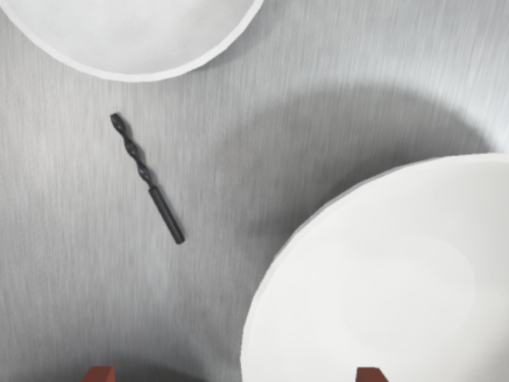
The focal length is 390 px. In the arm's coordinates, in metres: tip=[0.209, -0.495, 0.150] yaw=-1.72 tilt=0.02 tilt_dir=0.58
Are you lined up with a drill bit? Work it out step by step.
Drill bit: pixel (147, 178)
Where the gripper would land: (239, 242)
Error right in the picture ≈ -0.048 m
Error up in the picture ≈ 0.037 m
Picture right, in the arm's axes = (cos(yaw), sin(yaw)) = (cos(-1.72), sin(-1.72)) = (-0.149, -0.989)
Picture up, in the arm's axes = (-sin(yaw), cos(yaw)) = (0.989, -0.149)
Move = error right * picture right + error up * picture up = -0.048 * (-0.149, -0.989) + 0.037 * (0.989, -0.149) = (0.044, 0.042) m
New position = tip + move = (0.209, -0.495) + (0.044, 0.042) = (0.253, -0.453) m
Length of the move = sqrt(0.044^2 + 0.042^2) = 0.061 m
Lined up (within 0.02 m)? 0.061 >= 0.02, so no
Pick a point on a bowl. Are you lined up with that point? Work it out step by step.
Bowl: pixel (443, 317)
Where the gripper would land: (239, 242)
Error right in the picture ≈ 0.119 m
Error up in the picture ≈ -0.045 m
Picture right, in the arm's axes = (cos(yaw), sin(yaw)) = (cos(-1.72), sin(-1.72)) = (-0.149, -0.989)
Picture up, in the arm's axes = (-sin(yaw), cos(yaw)) = (0.989, -0.149)
Move = error right * picture right + error up * picture up = 0.119 * (-0.149, -0.989) + (-0.045) * (0.989, -0.149) = (-0.062, -0.111) m
New position = tip + move = (0.209, -0.495) + (-0.062, -0.111) = (0.147, -0.606) m
Length of the move = sqrt((-0.062)^2 + (-0.111)^2) = 0.127 m
Lined up (within 0.02 m)? 0.127 >= 0.02, so no
